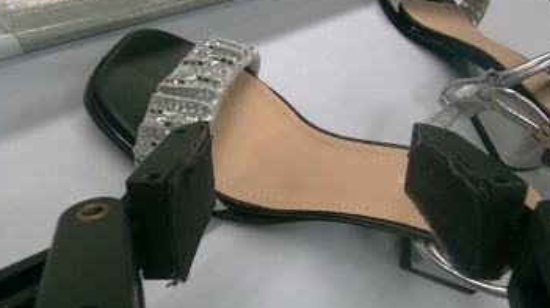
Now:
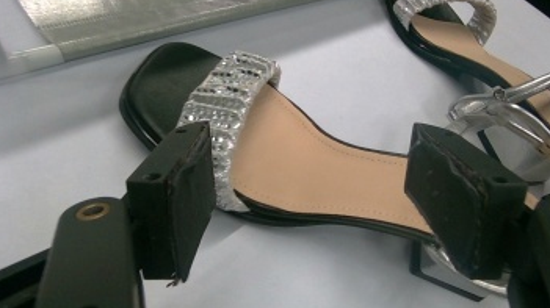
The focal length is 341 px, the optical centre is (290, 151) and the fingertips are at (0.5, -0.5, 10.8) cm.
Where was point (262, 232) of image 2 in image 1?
[241, 230]
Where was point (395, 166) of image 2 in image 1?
[383, 157]
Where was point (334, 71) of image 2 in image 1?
[319, 56]
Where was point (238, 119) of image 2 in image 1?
[209, 112]
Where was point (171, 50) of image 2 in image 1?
[141, 38]
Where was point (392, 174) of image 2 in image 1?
[380, 166]
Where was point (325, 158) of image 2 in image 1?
[309, 151]
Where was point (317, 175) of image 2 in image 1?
[299, 169]
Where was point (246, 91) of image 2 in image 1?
[218, 81]
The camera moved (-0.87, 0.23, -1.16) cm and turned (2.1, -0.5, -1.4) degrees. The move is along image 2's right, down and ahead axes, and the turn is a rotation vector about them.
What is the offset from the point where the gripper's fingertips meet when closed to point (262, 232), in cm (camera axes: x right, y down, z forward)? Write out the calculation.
In image 1: (241, 230)
Lens distortion: small
Without the rotation = (241, 230) rotated by (-2.1, 0.5, 1.4) degrees = (242, 242)
Disparity in x = 242 − 262 = -20 px
Pixels from centre = 242 − 290 = -48 px
Depth = (focal length × move right − pixels from centre × move ahead) ÷ disparity = (341 × (-0.87) − (-48) × (-1.16)) ÷ (-20) = (-296.67 − 55.68) ÷ (-20) = -352.35 ÷ (-20) = 17.6 cm
Right of the camera = (x − centre x) × depth ÷ focal length = (262 − 290) × 17.6 ÷ 341 = -1.4 cm
Down from the camera = (y − centre y) × depth ÷ focal length = (232 − 151) × 17.6 ÷ 341 = 4.2 cm
Offset = (right, down, depth) − fingertips = (-1.4, 4.2, 17.6) − (0.5, -0.5, 10.8) = (-1.9, 4.7, 6.8) cm
Between the fingers? no
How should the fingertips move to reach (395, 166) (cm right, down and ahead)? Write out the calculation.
In image 1: (383, 157)
Lens distortion: small
Without the rotation = (383, 157) rotated by (-2.1, 0.5, 1.4) degrees = (386, 172)
Disparity in x = 386 − 395 = -9 px, too small to triangulate
Depth by eye ≈ 18.5 cm
Right of the camera = (x − centre x) × depth ÷ focal length = (395 − 290) × 18.5 ÷ 341 = 5.7 cm
Down from the camera = (y − centre y) × depth ÷ focal length = (166 − 151) × 18.5 ÷ 341 = 0.8 cm
Offset = (right, down, depth) − fingertips = (5.7, 0.8, 18.5) − (0.5, -0.5, 10.8) = (5.2, 1.3, 7.7) cm
Between the fingers? no
